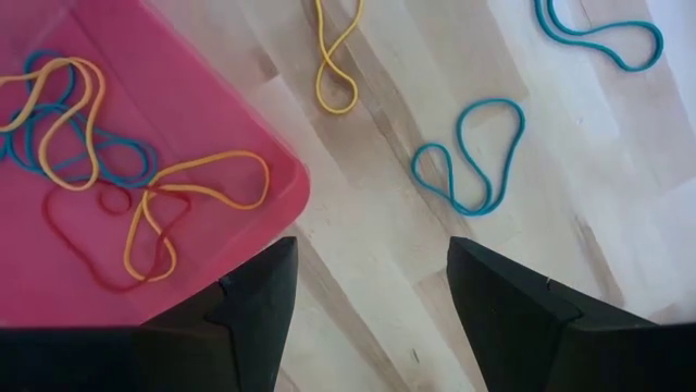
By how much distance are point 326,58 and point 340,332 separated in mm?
193

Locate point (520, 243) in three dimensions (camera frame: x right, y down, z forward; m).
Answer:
(0.126, 0.035, 0.254)

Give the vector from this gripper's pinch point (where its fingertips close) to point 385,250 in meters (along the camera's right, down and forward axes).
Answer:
(0.017, 0.021, 0.142)

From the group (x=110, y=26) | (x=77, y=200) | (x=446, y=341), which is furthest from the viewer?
(x=446, y=341)

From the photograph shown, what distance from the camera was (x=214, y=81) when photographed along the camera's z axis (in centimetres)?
22.1

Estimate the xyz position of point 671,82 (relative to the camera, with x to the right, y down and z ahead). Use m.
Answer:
(0.216, -0.075, 0.232)

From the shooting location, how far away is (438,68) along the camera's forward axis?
8.85 inches

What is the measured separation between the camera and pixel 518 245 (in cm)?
25.4

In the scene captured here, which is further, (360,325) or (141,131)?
(360,325)

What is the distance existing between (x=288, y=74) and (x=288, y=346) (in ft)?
0.64

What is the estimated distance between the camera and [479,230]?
25.0 cm

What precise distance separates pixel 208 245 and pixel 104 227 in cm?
7.0

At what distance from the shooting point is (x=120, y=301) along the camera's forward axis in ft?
0.82

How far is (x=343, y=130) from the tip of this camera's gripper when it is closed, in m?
0.14

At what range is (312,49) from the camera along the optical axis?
0.721 ft

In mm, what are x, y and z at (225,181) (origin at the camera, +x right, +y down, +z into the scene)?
(-80, -9, 235)

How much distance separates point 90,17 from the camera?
210 millimetres

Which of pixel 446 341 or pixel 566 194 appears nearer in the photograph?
pixel 566 194

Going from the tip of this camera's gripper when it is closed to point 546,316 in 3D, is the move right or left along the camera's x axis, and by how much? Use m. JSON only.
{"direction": "right", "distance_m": 0.026}

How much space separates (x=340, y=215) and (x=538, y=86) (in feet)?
0.51

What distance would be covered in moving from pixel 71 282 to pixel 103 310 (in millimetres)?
29

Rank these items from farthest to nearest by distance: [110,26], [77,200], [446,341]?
[446,341] → [77,200] → [110,26]

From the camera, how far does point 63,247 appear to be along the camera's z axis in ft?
0.79

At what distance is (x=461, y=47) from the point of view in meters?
0.22

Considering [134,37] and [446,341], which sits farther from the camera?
[446,341]

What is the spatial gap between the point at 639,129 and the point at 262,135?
255mm

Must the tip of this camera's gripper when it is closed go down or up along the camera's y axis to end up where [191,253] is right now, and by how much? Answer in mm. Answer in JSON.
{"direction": "down", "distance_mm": 22}
